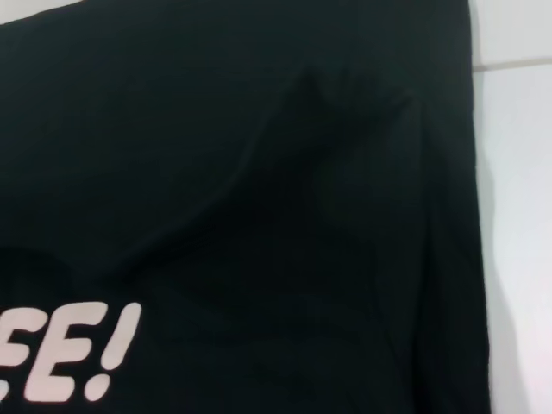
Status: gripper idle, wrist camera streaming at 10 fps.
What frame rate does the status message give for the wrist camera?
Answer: The status message gives a frame rate of 10 fps.
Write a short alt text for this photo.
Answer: Close-up of creased dark fabric with pale printed lettering, lying on a light surface.
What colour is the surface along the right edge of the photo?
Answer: The surface along the right edge is white.
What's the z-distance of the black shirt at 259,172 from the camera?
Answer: 29.3 cm
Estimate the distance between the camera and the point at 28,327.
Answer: 29.6 cm
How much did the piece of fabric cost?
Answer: The photo doesn't show a price, so I can't tell what the fabric cost.
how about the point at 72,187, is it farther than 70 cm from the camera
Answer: no
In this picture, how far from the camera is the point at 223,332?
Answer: 25.4 cm
